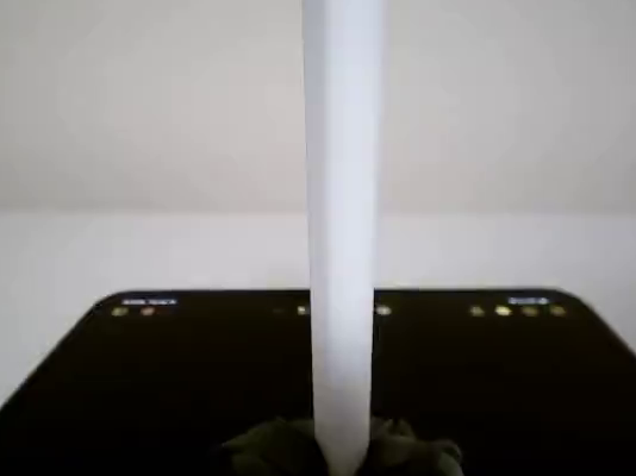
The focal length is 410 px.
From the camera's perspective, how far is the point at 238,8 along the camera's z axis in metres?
0.255

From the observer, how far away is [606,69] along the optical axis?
0.268 meters

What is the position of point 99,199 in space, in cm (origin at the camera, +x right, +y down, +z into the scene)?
(-16.0, -2.9, 29.1)

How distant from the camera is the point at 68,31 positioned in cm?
25.8

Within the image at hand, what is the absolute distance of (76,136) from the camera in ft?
0.914

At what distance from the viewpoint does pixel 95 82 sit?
26.8cm

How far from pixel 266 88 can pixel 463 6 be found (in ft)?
0.402

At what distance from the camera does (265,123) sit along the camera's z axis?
0.903ft

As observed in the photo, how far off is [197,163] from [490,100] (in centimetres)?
19.1

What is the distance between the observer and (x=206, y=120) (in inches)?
10.84

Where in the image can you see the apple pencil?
(343, 190)

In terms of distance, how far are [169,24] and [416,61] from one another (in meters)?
0.153

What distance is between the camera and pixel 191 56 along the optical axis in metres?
0.263

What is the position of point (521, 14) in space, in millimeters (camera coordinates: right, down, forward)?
(115, -127, 259)

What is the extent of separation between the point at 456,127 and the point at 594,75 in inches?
3.16
